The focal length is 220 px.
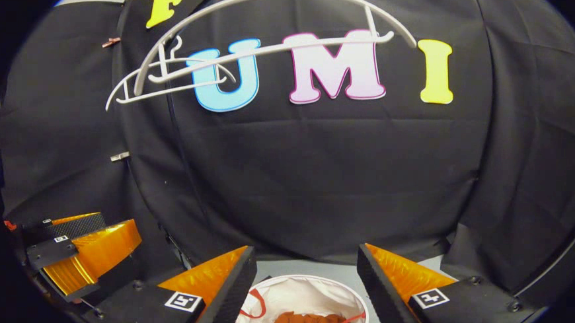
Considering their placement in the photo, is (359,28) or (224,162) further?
(224,162)

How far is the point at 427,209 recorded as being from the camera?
0.841 meters

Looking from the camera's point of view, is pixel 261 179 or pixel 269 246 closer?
pixel 261 179

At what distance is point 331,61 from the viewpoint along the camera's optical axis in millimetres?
650

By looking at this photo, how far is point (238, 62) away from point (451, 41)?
874 millimetres

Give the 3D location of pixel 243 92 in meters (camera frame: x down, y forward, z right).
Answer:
(-0.291, 0.736, -0.167)

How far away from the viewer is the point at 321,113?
0.732 m

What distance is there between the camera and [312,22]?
2.022 ft

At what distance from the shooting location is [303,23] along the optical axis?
622 millimetres

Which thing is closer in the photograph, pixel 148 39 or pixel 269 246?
pixel 148 39

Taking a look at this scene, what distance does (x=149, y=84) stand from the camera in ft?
2.443

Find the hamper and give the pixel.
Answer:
(302, 290)

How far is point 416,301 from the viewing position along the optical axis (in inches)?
2.25

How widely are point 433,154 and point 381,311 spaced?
0.866 meters

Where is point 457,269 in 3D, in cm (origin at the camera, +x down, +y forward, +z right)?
(71.2, 75.3, 94.6)

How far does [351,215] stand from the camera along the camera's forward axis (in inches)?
35.51

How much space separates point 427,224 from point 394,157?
51.1 cm

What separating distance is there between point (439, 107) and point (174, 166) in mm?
1174
